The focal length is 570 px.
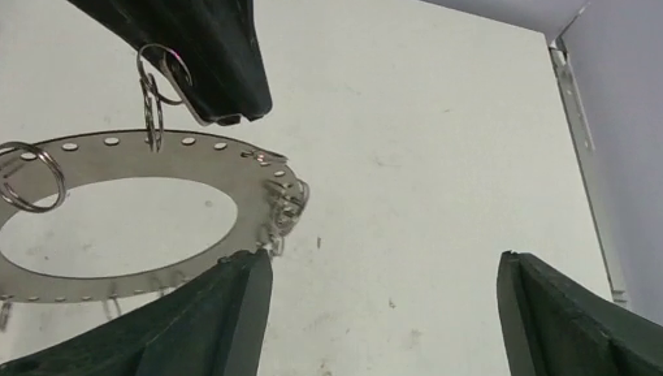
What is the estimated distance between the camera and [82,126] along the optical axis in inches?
21.66

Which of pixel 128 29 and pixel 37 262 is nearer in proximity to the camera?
pixel 128 29

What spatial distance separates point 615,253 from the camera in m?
0.673

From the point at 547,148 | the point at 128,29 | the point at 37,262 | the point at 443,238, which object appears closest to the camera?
the point at 128,29

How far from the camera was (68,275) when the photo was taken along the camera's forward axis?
480mm

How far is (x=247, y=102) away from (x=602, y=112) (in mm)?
721

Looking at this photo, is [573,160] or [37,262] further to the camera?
[573,160]

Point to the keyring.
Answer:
[26,178]

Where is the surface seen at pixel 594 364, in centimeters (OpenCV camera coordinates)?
(3.9, 2.6, 7.9)

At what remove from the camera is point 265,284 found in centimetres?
15.4

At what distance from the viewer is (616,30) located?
751 millimetres

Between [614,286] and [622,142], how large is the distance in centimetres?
19.7

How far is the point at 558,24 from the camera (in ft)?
2.795

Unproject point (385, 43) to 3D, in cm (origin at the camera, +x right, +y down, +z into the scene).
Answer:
(7.1, -18.6, 72.8)

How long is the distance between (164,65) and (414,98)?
1.846 feet

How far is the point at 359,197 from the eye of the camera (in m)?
0.600

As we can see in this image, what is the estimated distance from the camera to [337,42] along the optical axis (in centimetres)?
70.3

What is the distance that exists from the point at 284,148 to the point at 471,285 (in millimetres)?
244
